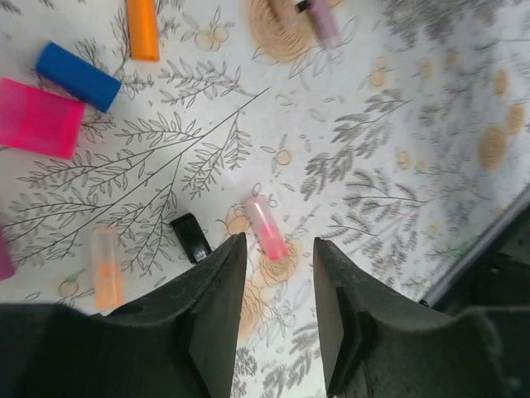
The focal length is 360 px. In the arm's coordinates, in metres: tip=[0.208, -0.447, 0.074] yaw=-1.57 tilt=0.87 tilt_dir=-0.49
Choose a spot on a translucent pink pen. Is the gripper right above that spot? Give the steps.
Translucent pink pen: pixel (327, 29)
Where the gripper would land: (226, 222)
Gap right in the picture ≈ 0.066 m
Gap up in the picture ≈ 0.114 m
Picture right, in the arm's axes = (cos(yaw), sin(yaw)) = (cos(-1.57), sin(-1.57)) = (0.001, -1.000)
Picture up, in the arm's axes = (-sin(yaw), cos(yaw)) = (1.000, 0.001)
Move = gap right * picture right + gap up * picture up = 0.066 * (0.001, -1.000) + 0.114 * (1.000, 0.001) = (0.114, -0.066) m
New position = tip + move = (0.208, -0.447) + (0.114, -0.066) = (0.322, -0.513) m
Distance to move = sqrt(0.114^2 + (-0.066)^2) = 0.132 m
Lined up (within 0.02 m)? 0.132 >= 0.02, so no
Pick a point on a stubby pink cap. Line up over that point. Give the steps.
Stubby pink cap: pixel (35, 116)
Where the gripper would land: (226, 222)
Gap right in the picture ≈ -0.086 m
Gap up in the picture ≈ 0.054 m
Picture right, in the arm's axes = (cos(yaw), sin(yaw)) = (cos(-1.57), sin(-1.57)) = (0.001, -1.000)
Picture up, in the arm's axes = (-sin(yaw), cos(yaw)) = (1.000, 0.001)
Move = gap right * picture right + gap up * picture up = -0.086 * (0.001, -1.000) + 0.054 * (1.000, 0.001) = (0.054, 0.086) m
New position = tip + move = (0.208, -0.447) + (0.054, 0.086) = (0.262, -0.361) m
Distance to move = sqrt(0.054^2 + 0.086^2) = 0.102 m
Lined up before moving (within 0.02 m)? 0.102 >= 0.02, so no
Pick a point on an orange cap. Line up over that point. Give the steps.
Orange cap: pixel (149, 32)
Where the gripper would land: (226, 222)
Gap right in the picture ≈ -0.039 m
Gap up in the picture ≈ 0.094 m
Picture right, in the arm's axes = (cos(yaw), sin(yaw)) = (cos(-1.57), sin(-1.57)) = (0.001, -1.000)
Picture up, in the arm's axes = (-sin(yaw), cos(yaw)) = (1.000, 0.001)
Move = gap right * picture right + gap up * picture up = -0.039 * (0.001, -1.000) + 0.094 * (1.000, 0.001) = (0.094, 0.039) m
New position = tip + move = (0.208, -0.447) + (0.094, 0.039) = (0.302, -0.408) m
Distance to move = sqrt(0.094^2 + 0.039^2) = 0.102 m
Lined up before moving (within 0.02 m)? 0.102 >= 0.02, so no
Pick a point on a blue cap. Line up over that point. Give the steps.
Blue cap: pixel (85, 82)
Where the gripper would land: (226, 222)
Gap right in the picture ≈ -0.066 m
Gap up in the picture ≈ 0.069 m
Picture right, in the arm's axes = (cos(yaw), sin(yaw)) = (cos(-1.57), sin(-1.57)) = (0.001, -1.000)
Picture up, in the arm's axes = (-sin(yaw), cos(yaw)) = (1.000, 0.001)
Move = gap right * picture right + gap up * picture up = -0.066 * (0.001, -1.000) + 0.069 * (1.000, 0.001) = (0.069, 0.066) m
New position = tip + move = (0.208, -0.447) + (0.069, 0.066) = (0.277, -0.381) m
Distance to move = sqrt(0.069^2 + 0.066^2) = 0.095 m
Lined up before moving (within 0.02 m)? 0.095 >= 0.02, so no
